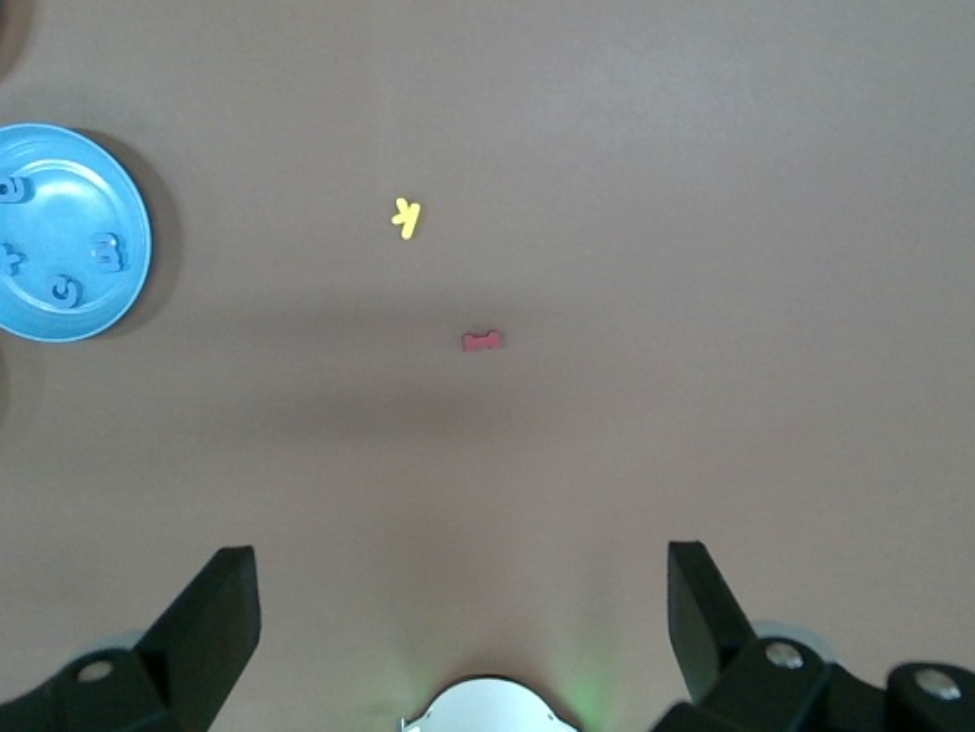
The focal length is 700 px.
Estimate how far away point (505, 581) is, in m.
0.696
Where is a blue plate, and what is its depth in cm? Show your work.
Pixel: (36, 172)
Edges: (45, 125), (45, 341)
Apparent size = 341 - 125 = 216 px
Physical size ≈ 19.8 cm
Depth = focal length × physical size / apparent size = 700 × 19.8 / 216 = 64.2 cm
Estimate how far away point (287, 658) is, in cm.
72.3
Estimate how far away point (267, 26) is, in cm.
61.1
